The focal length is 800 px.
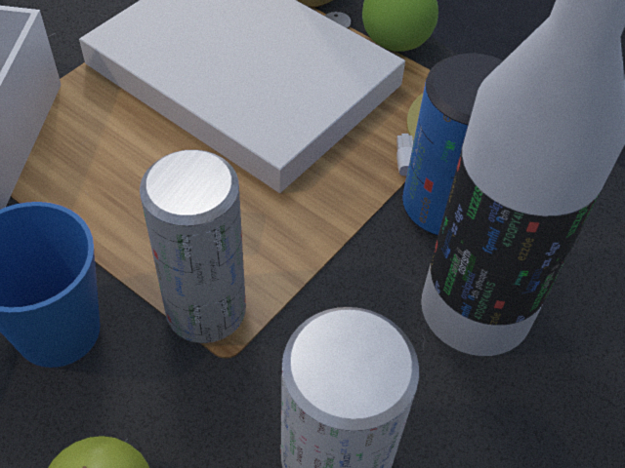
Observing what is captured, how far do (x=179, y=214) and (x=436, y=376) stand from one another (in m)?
0.206

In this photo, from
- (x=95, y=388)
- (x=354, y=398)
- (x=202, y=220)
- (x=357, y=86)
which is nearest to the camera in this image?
(x=354, y=398)

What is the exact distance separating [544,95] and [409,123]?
0.281 meters

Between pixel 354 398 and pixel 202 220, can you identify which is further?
pixel 202 220

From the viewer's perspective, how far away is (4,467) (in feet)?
1.541

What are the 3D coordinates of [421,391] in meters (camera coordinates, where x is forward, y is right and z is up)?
(0.509, 0.069, -0.100)

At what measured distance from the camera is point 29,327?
1.482ft

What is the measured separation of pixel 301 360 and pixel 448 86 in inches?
8.38

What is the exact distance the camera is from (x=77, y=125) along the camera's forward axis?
633 millimetres

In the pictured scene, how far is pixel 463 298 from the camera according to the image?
48.4cm

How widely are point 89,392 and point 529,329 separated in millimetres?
286

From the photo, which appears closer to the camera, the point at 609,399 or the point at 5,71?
the point at 609,399

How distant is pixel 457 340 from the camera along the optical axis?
0.519m

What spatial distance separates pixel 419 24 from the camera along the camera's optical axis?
659 mm

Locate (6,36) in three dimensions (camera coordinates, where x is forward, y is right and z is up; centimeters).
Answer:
(61.8, -23.6, 15.3)

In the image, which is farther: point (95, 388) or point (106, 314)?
point (106, 314)

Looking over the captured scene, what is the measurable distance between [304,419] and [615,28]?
223 millimetres

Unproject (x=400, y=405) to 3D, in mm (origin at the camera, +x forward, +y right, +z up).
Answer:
(373, 41, -80)

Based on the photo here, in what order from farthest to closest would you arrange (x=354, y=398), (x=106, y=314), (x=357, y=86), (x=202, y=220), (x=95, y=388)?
1. (x=357, y=86)
2. (x=106, y=314)
3. (x=95, y=388)
4. (x=202, y=220)
5. (x=354, y=398)

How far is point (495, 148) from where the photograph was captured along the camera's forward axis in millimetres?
388

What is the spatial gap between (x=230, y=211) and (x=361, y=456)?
0.143 m

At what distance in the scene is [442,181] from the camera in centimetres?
53.4

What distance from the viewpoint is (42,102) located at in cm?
62.5
